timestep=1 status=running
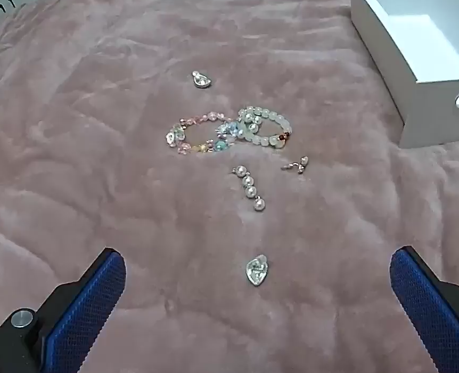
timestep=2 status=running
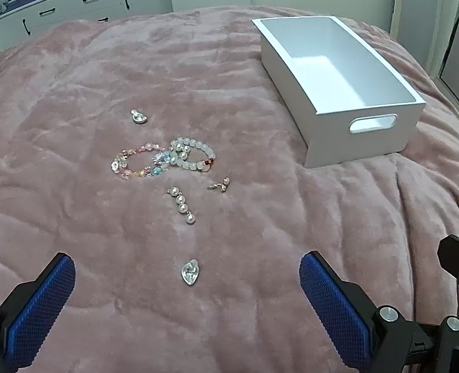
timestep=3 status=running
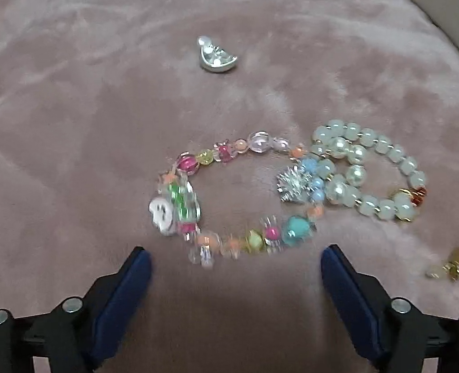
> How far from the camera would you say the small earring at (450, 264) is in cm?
10.8 centimeters
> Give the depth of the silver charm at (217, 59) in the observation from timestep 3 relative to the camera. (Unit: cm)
16.2 centimeters
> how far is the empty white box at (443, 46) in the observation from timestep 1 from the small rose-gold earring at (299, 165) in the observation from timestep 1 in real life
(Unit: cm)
33.2 centimeters
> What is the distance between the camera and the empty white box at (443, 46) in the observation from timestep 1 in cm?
40.4 centimeters
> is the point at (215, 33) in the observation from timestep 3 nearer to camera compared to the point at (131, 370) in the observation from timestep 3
No
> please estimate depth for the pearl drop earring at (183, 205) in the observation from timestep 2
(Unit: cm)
34.2 centimeters
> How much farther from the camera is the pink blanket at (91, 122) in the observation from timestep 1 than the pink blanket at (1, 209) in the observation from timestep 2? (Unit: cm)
11.0 centimeters
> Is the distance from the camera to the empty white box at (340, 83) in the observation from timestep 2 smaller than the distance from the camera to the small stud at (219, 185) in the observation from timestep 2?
No
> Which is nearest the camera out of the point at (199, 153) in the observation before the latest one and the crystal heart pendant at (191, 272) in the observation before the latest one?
The crystal heart pendant at (191, 272) in the observation before the latest one
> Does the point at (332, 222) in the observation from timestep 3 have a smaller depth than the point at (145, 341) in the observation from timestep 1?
Yes
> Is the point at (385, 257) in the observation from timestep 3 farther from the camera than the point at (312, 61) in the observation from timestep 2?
No
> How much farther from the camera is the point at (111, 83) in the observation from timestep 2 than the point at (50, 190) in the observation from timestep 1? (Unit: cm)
13.0 centimeters
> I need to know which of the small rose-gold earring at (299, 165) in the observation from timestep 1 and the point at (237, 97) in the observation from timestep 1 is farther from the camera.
The point at (237, 97) in the observation from timestep 1
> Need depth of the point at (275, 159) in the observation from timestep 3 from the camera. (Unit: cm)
13.8 centimeters
